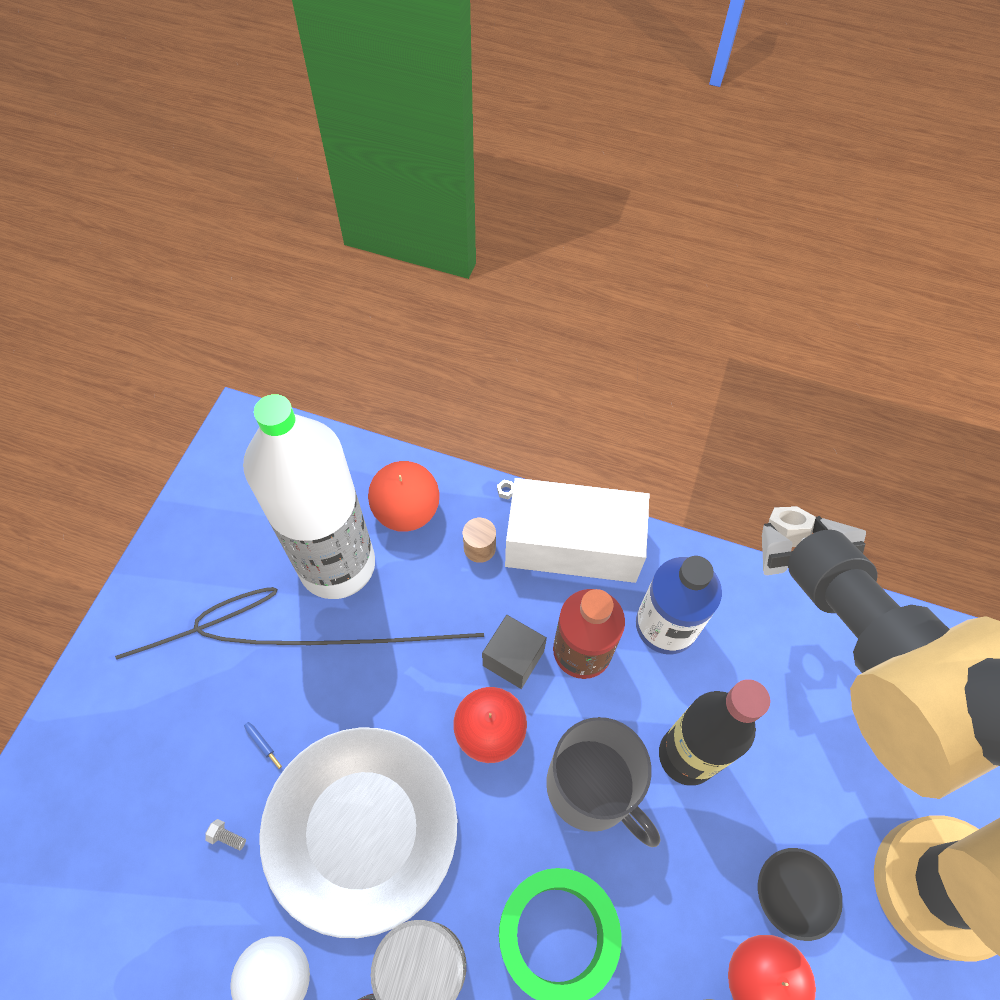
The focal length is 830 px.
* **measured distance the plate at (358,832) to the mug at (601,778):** 24.5cm
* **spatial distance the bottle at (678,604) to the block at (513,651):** 17.4cm
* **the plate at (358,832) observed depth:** 80.6cm
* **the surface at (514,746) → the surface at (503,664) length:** 8.2cm
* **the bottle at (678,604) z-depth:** 79.6cm
